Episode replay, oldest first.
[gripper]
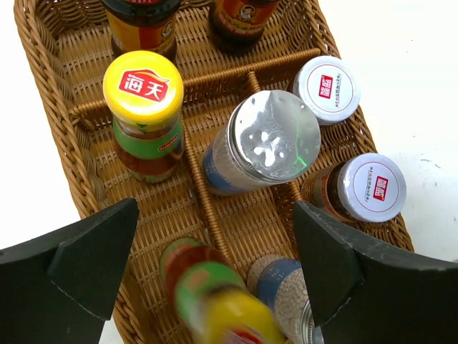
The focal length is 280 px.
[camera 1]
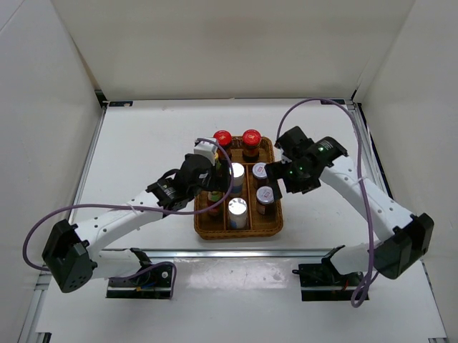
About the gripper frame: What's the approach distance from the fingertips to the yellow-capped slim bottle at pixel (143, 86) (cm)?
1.8 centimeters.
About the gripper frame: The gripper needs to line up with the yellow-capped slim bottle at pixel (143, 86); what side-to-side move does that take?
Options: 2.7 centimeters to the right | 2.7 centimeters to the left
2.7 centimeters to the left
